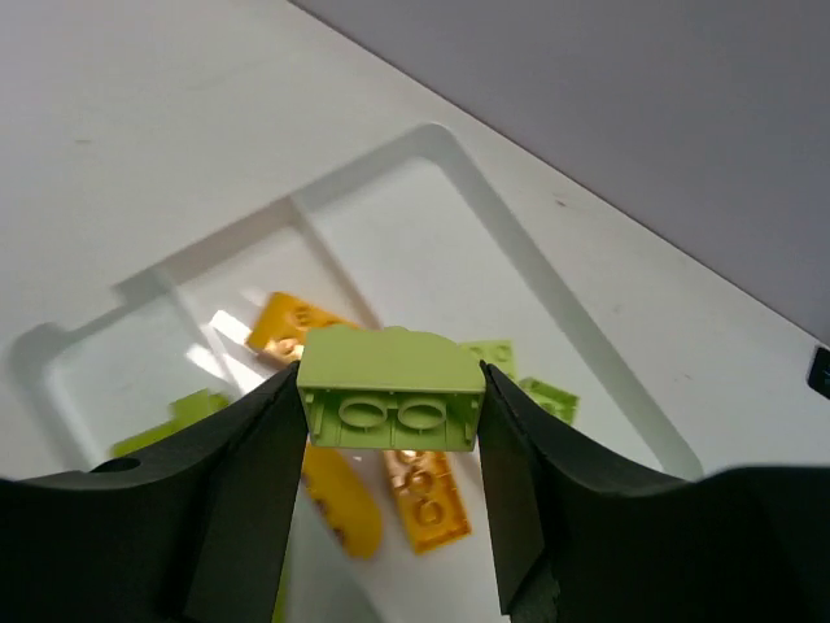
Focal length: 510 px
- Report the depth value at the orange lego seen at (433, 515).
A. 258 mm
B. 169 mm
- A. 258 mm
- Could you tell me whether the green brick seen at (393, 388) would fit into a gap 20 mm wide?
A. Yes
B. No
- B. No
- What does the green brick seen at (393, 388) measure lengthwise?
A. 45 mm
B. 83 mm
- A. 45 mm
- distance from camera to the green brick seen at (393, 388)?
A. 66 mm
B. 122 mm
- B. 122 mm
